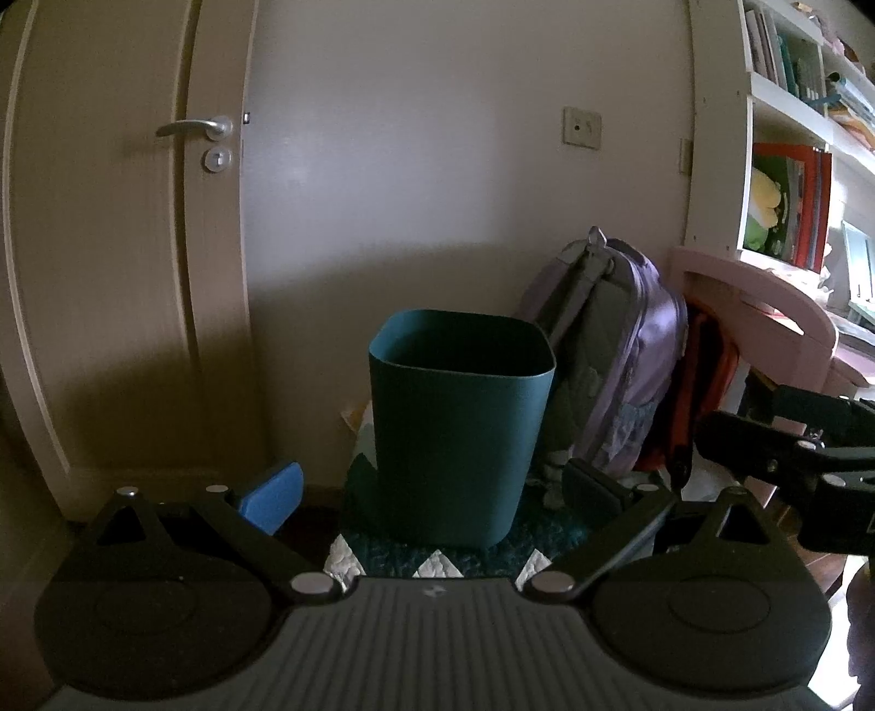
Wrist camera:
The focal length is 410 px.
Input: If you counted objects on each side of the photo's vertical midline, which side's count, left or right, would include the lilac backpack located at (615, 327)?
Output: right
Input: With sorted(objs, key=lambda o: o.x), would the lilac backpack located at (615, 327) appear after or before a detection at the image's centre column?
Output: after
